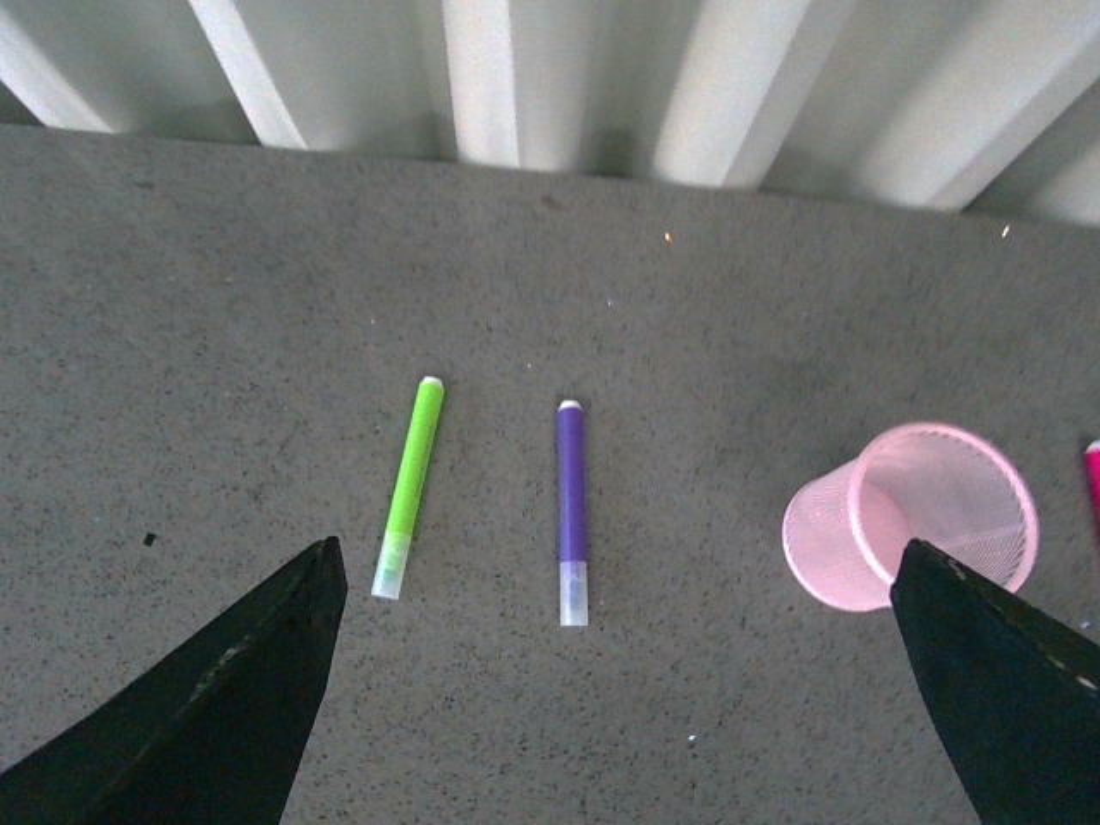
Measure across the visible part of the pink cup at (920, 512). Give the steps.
True size ~ 12.5 cm
Edge pixels: (783, 531), (1030, 497)
Apparent size = sqrt((1030 - 783)**2 + (531 - 497)**2) = 249 px
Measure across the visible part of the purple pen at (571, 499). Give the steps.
True size ~ 12.9 cm
Edge pixels: (570, 401), (574, 624)
Apparent size = sqrt((574 - 570)**2 + (624 - 401)**2) = 223 px
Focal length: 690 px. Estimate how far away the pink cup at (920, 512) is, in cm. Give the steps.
Distance from the camera = focal length * true size / apparent size = 690 * 12.5 / 249 = 34.6 cm
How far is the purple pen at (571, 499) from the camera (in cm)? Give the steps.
Distance from the camera = focal length * true size / apparent size = 690 * 12.9 / 223 = 39.9 cm
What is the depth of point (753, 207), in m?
0.49
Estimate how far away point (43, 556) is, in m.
0.38
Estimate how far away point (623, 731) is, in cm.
36.5
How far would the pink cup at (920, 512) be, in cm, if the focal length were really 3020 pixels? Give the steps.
Distance from the camera = focal length * true size / apparent size = 3020 * 12.5 / 249 = 151.6 cm
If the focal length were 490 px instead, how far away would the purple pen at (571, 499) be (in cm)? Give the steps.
Distance from the camera = focal length * true size / apparent size = 490 * 12.9 / 223 = 28.3 cm
